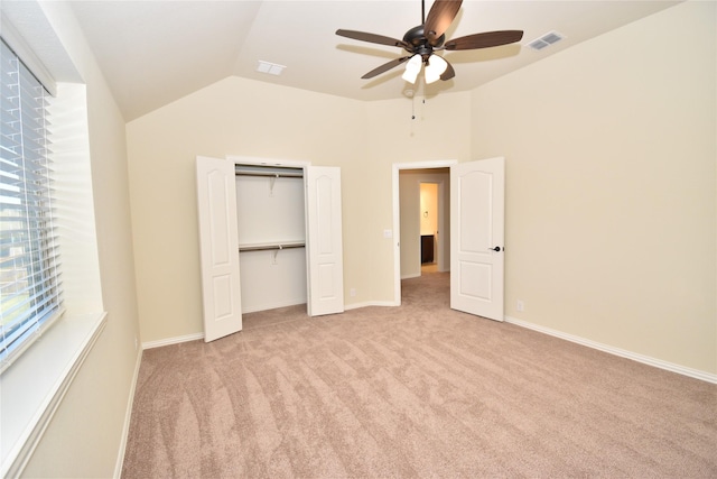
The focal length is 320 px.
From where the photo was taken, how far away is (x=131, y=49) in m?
2.12

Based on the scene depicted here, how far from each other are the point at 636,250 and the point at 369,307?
313 cm

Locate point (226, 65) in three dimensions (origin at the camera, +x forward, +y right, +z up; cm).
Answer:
(337, -140, 185)

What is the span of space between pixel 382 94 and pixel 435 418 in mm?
3935

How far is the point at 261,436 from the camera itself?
6.55 feet

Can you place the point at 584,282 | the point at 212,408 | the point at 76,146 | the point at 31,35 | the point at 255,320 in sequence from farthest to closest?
the point at 255,320 > the point at 584,282 > the point at 212,408 > the point at 76,146 > the point at 31,35

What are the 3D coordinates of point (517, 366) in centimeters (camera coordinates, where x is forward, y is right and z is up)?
(283, 142, -113)

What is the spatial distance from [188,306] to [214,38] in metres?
2.75

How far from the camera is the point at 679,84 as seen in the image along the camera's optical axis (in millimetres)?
2582

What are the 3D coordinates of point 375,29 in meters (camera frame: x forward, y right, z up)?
(2.81, 0.15, 1.86)

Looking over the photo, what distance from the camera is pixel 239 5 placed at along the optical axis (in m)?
2.32

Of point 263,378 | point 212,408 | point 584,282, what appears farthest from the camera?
point 584,282

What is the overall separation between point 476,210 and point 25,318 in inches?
162

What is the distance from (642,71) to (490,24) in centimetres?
140

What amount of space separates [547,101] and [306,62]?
267 cm

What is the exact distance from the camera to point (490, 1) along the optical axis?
243 centimetres

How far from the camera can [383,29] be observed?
111 inches

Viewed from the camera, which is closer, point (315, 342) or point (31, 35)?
point (31, 35)

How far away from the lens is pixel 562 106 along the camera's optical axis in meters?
3.33

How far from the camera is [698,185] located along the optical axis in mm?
2525

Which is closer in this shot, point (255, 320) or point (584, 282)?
point (584, 282)

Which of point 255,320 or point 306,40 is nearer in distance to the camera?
point 306,40

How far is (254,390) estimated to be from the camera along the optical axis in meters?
2.51
